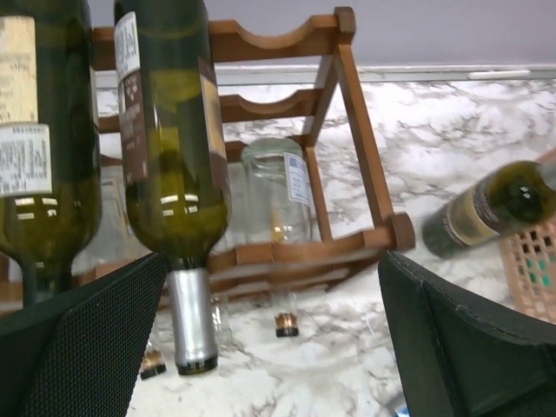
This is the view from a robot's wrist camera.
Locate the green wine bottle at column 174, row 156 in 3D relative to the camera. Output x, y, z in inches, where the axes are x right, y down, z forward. (-3.0, -1.5, 9.8)
